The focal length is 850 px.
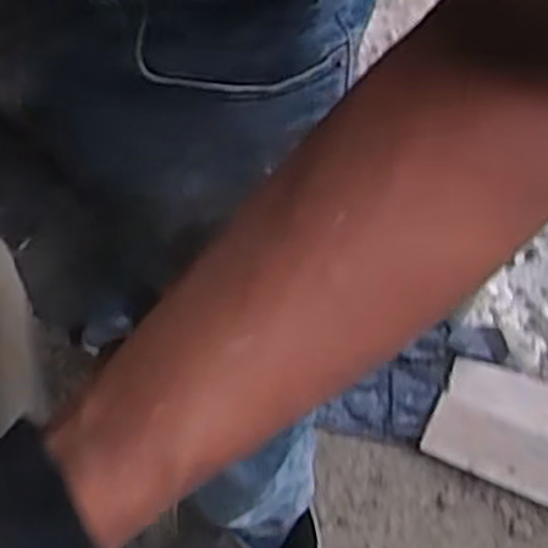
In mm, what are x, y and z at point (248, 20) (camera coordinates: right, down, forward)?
(-13, -121, 413)

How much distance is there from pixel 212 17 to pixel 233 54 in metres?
0.019

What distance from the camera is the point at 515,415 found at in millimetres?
1162

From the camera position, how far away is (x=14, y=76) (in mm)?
433

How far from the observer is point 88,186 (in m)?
0.472

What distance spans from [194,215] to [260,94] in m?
0.072

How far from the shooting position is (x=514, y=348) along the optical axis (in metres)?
1.228

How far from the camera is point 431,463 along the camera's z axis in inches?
45.28

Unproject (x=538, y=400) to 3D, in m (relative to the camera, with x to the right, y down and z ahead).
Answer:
(0.354, 0.173, 1.182)

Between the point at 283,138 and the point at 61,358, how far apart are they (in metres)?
0.842

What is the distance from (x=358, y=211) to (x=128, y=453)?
0.102 metres

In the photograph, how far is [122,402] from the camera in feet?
0.883

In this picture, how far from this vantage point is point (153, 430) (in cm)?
25.8

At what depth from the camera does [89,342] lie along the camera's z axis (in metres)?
0.751

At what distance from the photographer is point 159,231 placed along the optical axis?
46.5 centimetres

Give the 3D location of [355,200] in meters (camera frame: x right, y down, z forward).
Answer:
(0.025, -0.022, 0.267)
